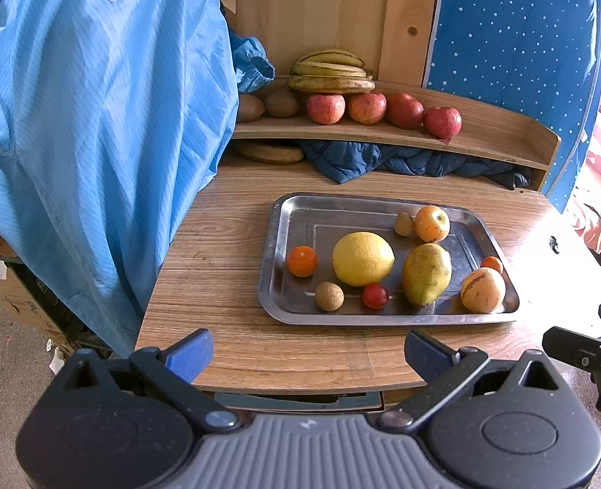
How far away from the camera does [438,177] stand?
0.506m

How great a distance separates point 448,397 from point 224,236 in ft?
1.115

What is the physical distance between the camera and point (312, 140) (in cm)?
47.2

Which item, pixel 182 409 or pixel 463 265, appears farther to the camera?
pixel 463 265

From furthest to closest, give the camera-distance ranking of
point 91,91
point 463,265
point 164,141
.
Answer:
point 463,265 > point 164,141 > point 91,91

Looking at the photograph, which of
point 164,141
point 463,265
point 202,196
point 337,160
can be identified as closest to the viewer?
point 164,141

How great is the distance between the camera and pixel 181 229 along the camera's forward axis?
0.374 meters

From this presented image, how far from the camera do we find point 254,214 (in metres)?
0.402

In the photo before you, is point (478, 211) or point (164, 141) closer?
point (164, 141)

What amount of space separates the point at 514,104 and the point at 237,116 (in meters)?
0.581

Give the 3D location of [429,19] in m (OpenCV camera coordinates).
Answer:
(0.227, -0.412, 0.390)

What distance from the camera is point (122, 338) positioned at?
38.1 centimetres

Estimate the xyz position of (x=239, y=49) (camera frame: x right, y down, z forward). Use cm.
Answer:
(-9.5, -29.9, 38.0)

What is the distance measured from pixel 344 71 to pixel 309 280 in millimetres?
343

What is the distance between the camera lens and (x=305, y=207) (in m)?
0.405

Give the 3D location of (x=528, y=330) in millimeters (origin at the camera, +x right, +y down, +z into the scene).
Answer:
(288, 104, 286)

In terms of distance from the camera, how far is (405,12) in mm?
387

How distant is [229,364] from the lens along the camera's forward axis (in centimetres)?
25.4

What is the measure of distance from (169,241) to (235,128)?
0.213m

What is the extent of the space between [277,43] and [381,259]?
413 mm

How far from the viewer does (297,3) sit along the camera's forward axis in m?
0.387

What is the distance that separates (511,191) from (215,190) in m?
0.572

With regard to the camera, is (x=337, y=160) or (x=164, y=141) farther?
(x=337, y=160)
